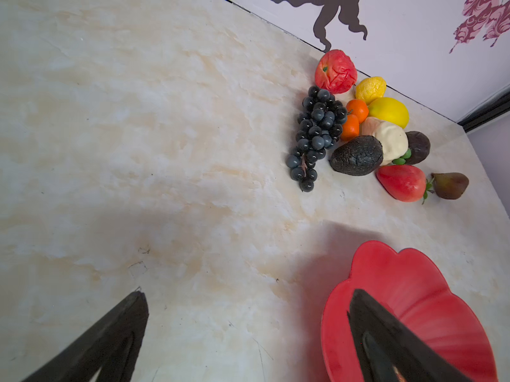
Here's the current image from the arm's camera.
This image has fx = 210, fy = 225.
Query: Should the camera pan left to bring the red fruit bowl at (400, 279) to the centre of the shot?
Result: no
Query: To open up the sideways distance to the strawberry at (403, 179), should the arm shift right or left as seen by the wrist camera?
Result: left
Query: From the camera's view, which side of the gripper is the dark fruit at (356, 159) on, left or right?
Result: right
